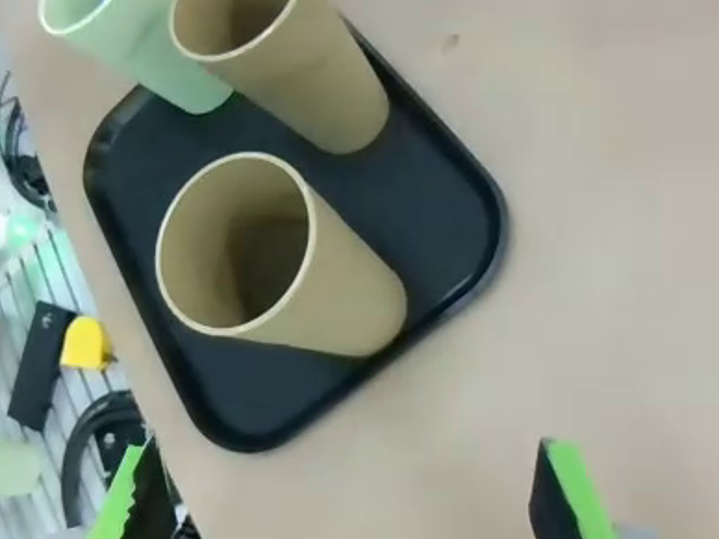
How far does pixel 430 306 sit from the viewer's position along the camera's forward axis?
16.53 inches

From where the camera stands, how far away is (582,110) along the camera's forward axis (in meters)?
0.417

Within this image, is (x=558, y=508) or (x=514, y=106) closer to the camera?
(x=558, y=508)

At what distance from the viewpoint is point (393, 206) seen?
1.462 ft

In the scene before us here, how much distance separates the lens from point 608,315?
1.251ft

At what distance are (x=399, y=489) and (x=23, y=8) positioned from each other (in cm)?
70.3

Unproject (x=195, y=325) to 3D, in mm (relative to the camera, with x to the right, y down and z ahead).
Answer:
(-74, 25, 297)

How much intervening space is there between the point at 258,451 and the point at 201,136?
256mm

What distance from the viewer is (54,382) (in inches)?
28.14

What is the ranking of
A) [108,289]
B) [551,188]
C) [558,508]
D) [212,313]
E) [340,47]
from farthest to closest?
[108,289] > [551,188] > [340,47] > [212,313] > [558,508]

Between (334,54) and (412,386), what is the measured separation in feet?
0.678

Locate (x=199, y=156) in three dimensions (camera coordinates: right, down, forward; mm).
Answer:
(-128, -91, 524)

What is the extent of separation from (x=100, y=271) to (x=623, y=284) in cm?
40.4

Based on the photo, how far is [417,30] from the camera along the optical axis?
0.480 m

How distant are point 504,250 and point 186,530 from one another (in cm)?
39.6

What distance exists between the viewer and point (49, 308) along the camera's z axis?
731 millimetres

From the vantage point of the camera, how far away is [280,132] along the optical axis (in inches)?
19.57

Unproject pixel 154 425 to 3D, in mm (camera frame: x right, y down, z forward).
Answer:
(-154, 117, 481)

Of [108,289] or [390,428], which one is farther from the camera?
[108,289]

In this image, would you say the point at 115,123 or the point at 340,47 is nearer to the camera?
the point at 340,47

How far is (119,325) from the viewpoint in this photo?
0.513 metres

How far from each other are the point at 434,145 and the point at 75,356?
47.8cm

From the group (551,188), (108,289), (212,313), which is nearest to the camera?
(212,313)
